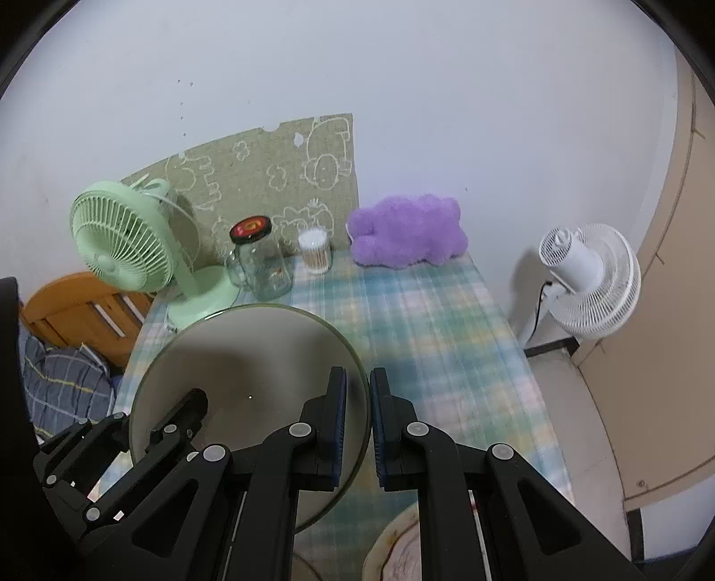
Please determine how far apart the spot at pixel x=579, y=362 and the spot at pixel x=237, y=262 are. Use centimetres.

147.1 centimetres

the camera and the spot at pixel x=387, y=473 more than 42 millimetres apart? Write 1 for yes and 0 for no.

1

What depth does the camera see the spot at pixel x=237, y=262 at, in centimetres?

42.7 centimetres

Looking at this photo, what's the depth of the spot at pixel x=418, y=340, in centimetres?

40.2 centimetres

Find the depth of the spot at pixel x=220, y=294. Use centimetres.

48.3 centimetres

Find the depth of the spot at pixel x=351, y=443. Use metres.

0.102 metres

